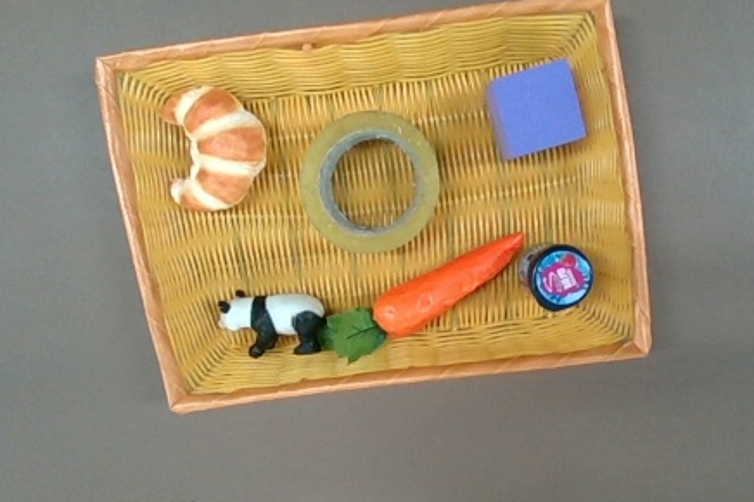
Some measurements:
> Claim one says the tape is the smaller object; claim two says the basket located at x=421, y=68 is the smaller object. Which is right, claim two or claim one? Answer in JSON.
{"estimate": "claim one"}
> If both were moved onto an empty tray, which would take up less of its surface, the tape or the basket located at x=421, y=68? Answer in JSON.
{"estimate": "the tape"}
